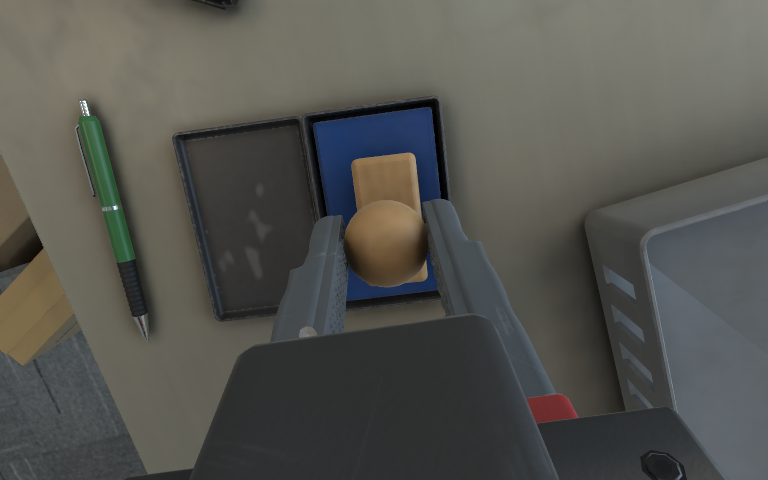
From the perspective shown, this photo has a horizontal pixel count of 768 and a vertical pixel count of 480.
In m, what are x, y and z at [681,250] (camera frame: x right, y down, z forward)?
(0.170, 0.006, 0.244)

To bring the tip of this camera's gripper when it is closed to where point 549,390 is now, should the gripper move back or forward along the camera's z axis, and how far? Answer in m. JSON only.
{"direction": "back", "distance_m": 0.091}

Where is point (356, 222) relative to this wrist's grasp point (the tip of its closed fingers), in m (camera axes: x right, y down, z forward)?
(-0.010, -0.001, -0.021)

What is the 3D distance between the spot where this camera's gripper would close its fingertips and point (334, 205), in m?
0.07

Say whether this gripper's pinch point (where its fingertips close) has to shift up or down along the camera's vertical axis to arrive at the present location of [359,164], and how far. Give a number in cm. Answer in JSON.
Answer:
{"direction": "up", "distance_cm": 2.9}

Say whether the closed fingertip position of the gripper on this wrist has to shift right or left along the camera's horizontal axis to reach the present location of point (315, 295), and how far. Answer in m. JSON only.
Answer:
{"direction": "left", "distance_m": 0.019}

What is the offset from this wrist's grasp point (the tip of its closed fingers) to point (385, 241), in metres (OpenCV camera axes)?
(0.000, 0.006, -0.027)

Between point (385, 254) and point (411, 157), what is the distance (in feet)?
0.23

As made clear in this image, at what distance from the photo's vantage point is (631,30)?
22.2 centimetres

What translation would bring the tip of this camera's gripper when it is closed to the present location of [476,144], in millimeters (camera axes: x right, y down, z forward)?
(51, -48, 68)

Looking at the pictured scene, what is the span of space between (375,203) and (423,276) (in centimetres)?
6.5

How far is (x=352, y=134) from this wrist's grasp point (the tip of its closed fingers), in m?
0.07

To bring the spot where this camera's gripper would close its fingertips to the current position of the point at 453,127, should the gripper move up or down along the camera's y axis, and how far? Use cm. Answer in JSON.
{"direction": "up", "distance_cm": 5.7}

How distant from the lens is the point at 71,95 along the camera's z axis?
0.763 feet

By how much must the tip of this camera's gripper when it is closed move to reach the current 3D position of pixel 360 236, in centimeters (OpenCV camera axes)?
(-0.8, 0.4, -2.4)

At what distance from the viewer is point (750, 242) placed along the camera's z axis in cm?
24.3

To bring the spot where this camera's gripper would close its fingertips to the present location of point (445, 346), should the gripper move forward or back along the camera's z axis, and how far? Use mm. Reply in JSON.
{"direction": "back", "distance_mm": 123}

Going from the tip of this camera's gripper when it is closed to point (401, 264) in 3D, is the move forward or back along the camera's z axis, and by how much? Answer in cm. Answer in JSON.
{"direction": "back", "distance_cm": 2.3}

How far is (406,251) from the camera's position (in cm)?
14.4
